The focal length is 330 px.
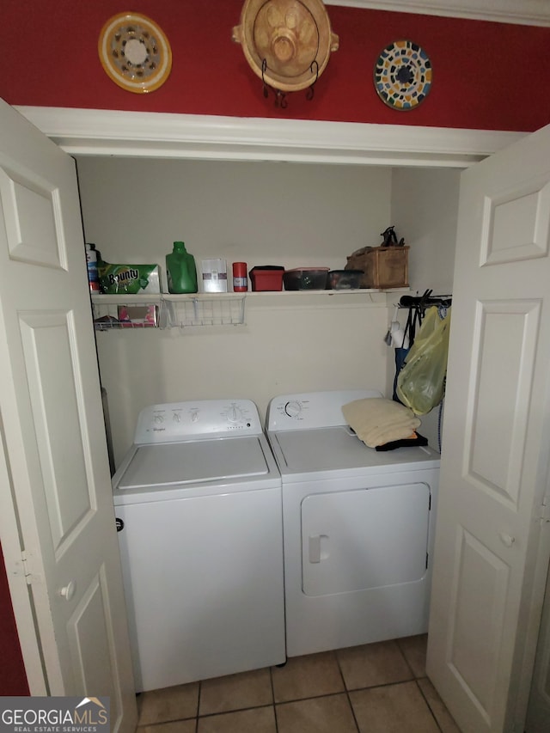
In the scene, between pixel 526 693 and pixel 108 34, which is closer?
pixel 108 34

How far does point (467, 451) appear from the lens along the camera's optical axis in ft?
3.96

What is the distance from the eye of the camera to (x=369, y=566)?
155cm

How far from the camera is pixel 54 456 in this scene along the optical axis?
2.83ft

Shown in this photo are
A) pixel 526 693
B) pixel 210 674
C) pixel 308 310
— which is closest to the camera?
pixel 526 693

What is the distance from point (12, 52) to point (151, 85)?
0.35m

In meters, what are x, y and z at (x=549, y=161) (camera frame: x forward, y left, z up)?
(0.87, -0.72, 0.54)

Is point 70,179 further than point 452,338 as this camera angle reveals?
No

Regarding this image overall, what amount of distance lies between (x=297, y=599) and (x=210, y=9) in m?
2.16

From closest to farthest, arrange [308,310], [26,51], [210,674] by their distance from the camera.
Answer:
[26,51]
[210,674]
[308,310]

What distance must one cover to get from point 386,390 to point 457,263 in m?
1.21

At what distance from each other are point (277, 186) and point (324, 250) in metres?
0.47

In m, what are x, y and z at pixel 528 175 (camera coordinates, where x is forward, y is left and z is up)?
(0.93, -0.71, 0.54)

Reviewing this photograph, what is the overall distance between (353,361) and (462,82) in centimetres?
146

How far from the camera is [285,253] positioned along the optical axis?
2.04 metres

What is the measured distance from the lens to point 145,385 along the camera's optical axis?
6.68 ft

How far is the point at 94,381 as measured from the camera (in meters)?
1.12

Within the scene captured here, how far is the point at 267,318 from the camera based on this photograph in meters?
2.07

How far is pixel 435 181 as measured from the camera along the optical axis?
1652mm

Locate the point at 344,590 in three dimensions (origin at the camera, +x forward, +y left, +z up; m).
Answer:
(1.55, -0.33, -1.06)

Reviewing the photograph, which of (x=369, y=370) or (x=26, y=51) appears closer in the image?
(x=26, y=51)

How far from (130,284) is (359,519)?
5.22ft

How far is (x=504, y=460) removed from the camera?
105 centimetres
